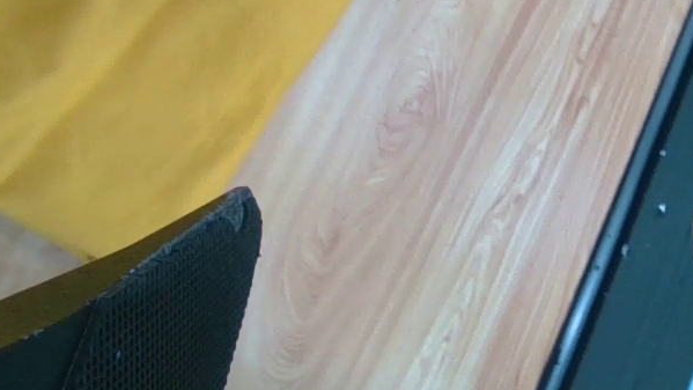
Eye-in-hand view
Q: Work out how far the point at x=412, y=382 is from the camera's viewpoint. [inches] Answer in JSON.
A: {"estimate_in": 16.0}
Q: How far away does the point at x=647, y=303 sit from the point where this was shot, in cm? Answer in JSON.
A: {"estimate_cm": 49.1}
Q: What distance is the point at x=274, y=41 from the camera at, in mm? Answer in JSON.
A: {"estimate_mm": 317}
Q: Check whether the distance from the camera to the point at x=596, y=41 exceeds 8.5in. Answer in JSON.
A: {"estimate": true}
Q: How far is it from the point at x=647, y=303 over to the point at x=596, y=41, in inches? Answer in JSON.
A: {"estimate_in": 7.2}
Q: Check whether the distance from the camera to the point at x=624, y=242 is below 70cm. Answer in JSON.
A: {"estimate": true}
